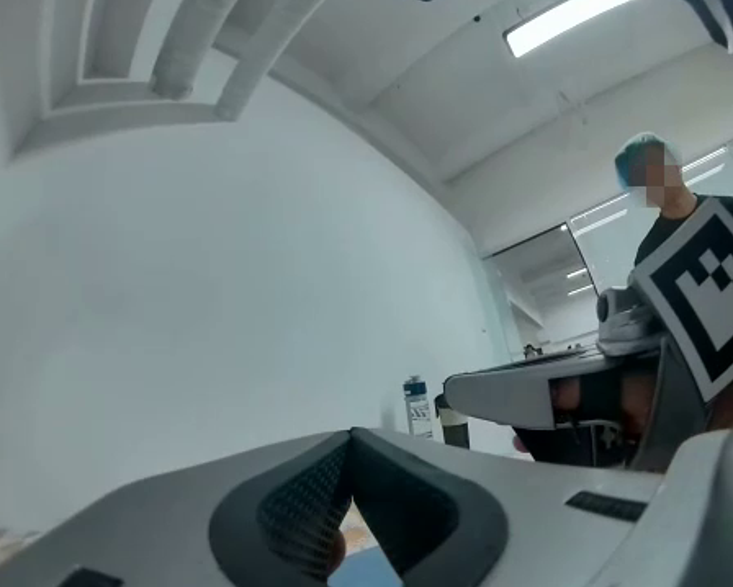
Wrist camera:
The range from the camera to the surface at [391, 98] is 1.81 m.
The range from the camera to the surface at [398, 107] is 1.89 m.
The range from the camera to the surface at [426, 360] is 0.95 m.
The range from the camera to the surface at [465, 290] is 1.60 m.
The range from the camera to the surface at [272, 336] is 0.52 m.
